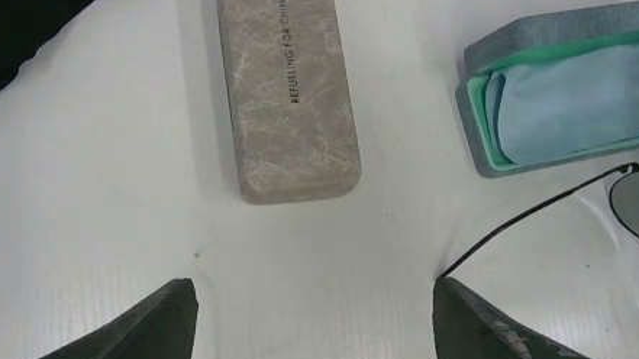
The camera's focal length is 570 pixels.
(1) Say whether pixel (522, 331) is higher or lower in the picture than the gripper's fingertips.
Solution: Lower.
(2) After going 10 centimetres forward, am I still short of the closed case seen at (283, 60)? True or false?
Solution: True.
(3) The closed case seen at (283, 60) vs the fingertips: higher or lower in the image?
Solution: Higher.
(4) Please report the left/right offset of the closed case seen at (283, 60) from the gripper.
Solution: Left 1.7 centimetres.
